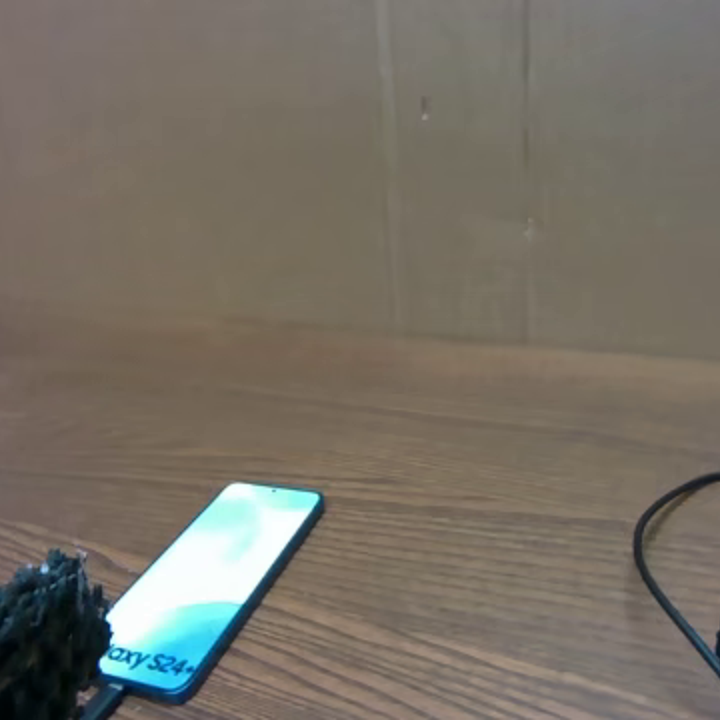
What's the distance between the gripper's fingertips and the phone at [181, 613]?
Distance is 29.9 centimeters.
